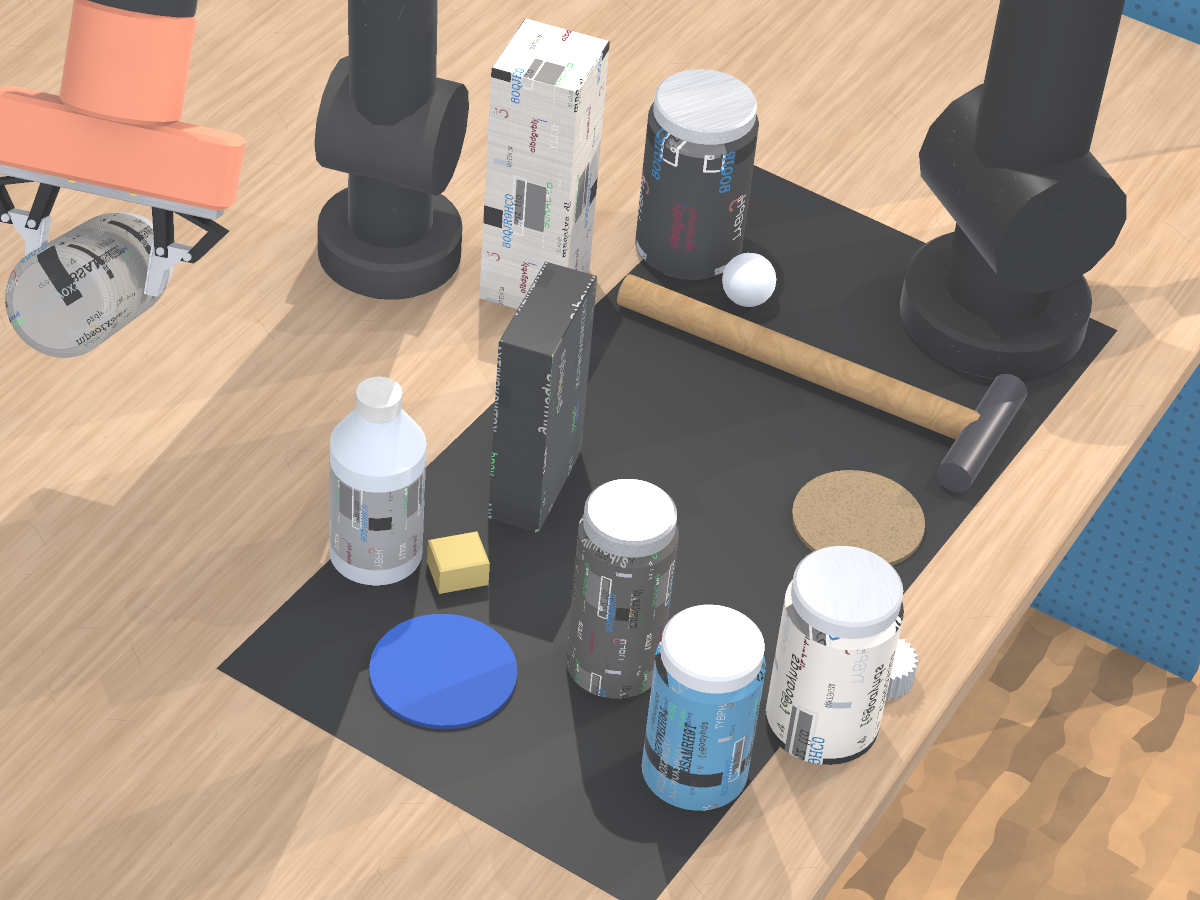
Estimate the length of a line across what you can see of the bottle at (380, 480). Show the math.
Physical size ≈ 6.2 cm
Edges: (330, 480), (424, 481)
Apparent size = √((424 − 330)² + (481 − 480)²) = 94 px
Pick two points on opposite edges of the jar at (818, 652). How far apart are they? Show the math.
Physical size ≈ 7.3 cm
Edges: (777, 645), (892, 665)
Apparent size = √((892 − 777)² + (665 − 645)²) = 117 px
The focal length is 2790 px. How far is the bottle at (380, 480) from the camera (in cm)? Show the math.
Distance from the camera = focal length × physical size / apparent size = 2790 × 6.2 / 94 = 184.0 cm
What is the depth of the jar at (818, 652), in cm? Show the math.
Distance from the camera = focal length × physical size / apparent size = 2790 × 7.3 / 117 = 174.1 cm
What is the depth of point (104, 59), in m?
1.477
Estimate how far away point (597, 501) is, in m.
1.759
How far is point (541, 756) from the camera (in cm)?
180.3
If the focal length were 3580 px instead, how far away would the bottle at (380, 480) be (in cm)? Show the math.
Distance from the camera = focal length × physical size / apparent size = 3580 × 6.2 / 94 = 236.1 cm
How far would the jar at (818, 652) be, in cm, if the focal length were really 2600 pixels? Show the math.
Distance from the camera = focal length × physical size / apparent size = 2600 × 7.3 / 117 = 162.2 cm
